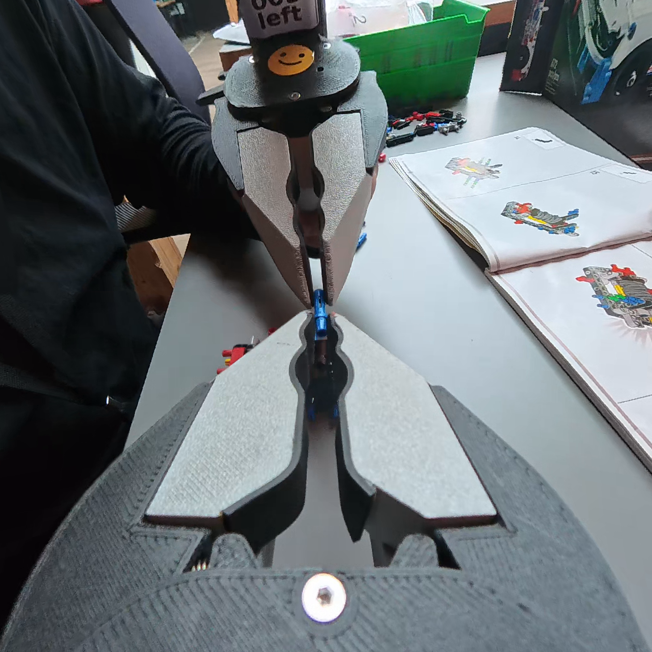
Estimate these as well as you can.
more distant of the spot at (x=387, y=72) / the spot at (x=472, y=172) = the spot at (x=387, y=72)
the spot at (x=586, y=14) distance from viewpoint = 18.4 inches
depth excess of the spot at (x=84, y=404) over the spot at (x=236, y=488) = 7.2 inches
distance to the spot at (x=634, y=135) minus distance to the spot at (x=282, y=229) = 9.2 inches
